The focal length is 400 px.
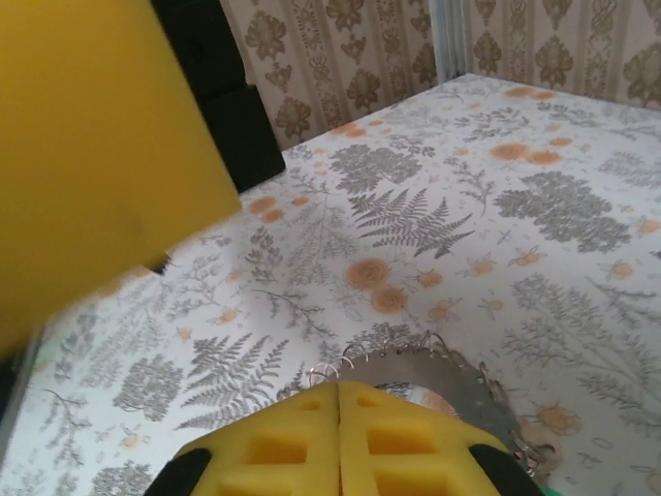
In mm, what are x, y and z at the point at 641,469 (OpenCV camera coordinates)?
(151, 108, 195)

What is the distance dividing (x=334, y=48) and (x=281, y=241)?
1.374ft

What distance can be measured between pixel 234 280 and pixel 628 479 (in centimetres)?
33.3

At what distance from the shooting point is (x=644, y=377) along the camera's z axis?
228 millimetres

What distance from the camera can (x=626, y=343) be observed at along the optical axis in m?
0.246

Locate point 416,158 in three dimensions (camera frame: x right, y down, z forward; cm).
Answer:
(10.5, -11.2, 50.7)

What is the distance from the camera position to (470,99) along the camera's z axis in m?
0.612

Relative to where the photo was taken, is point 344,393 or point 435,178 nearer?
point 344,393

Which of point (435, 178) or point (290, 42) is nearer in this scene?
point (435, 178)

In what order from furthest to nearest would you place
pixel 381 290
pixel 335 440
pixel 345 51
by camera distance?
pixel 345 51 > pixel 381 290 > pixel 335 440

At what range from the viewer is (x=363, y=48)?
2.317ft

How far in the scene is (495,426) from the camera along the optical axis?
0.742ft

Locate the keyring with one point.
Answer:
(439, 370)

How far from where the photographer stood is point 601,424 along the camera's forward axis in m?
0.215

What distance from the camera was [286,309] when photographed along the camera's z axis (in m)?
0.354

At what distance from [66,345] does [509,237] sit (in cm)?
43.6

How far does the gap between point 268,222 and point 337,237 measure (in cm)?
10.5

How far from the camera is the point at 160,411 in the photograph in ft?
0.991
